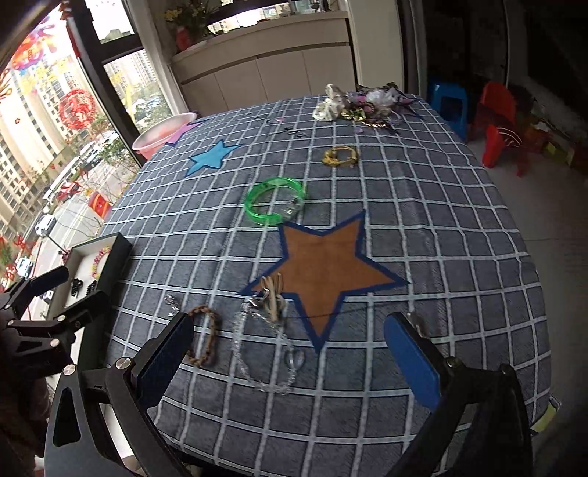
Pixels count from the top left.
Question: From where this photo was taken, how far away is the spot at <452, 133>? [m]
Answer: The depth is 0.320m.

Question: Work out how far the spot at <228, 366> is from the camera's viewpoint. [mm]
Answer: It's about 185mm away.

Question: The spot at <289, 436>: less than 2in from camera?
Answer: no

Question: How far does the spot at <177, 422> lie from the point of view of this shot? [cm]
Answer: I'd say 15.6cm.

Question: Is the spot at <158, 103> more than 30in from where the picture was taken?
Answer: yes

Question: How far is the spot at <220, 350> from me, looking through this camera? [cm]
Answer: Maybe 19.5cm.

